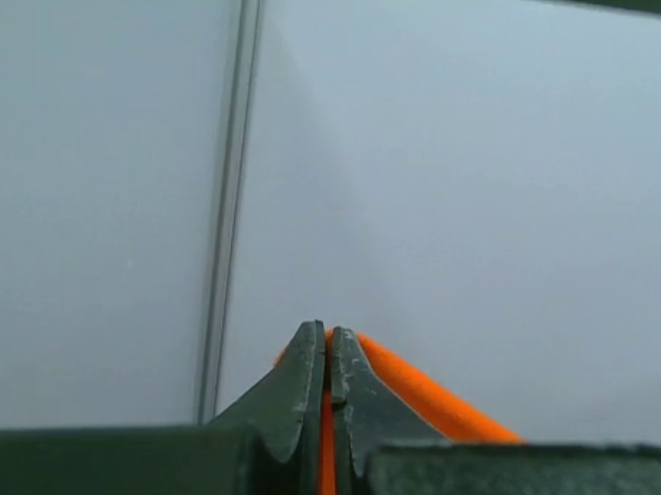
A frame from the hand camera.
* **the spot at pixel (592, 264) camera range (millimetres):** 728
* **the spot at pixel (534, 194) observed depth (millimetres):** 723
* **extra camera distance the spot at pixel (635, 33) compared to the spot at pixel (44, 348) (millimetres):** 174
